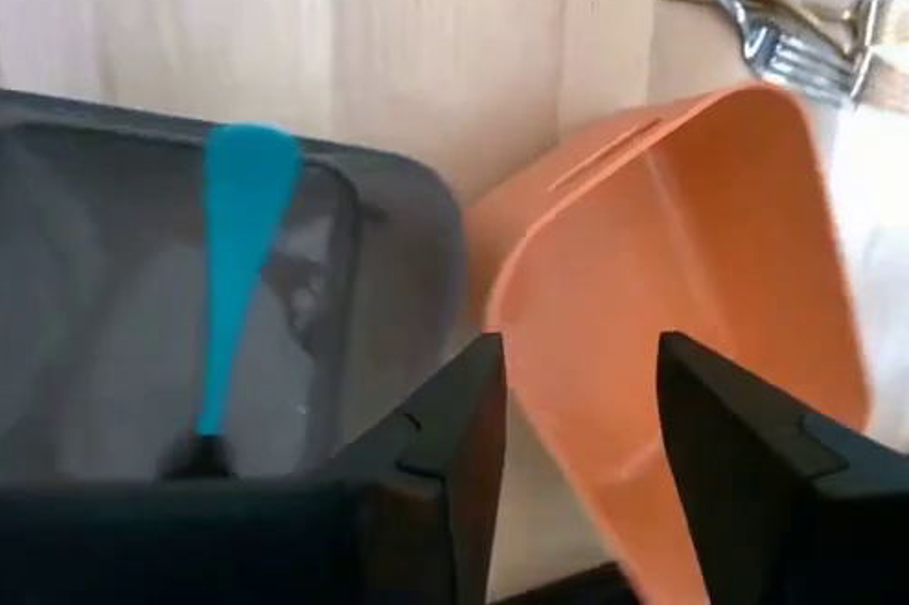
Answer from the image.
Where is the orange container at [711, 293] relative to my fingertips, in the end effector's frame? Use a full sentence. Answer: You'd move 8.8 cm to the right, 6.6 cm down and 19.8 cm forward.
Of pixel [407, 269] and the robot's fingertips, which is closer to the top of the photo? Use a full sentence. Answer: Pixel [407, 269] is nearer the top of the photo than the robot's fingertips.
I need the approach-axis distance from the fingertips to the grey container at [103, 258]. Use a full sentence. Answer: The fingertips would draw even with the grey container at [103, 258] after a forward move of 9.0 cm.
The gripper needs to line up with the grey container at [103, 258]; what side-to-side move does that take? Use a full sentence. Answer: The arm's lateral step to align the jaws with the grey container at [103, 258] is 14.9 cm to the left.
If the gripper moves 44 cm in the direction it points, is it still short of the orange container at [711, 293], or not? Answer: no
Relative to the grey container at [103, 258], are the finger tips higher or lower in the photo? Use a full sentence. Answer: The finger tips are lower in the photo.
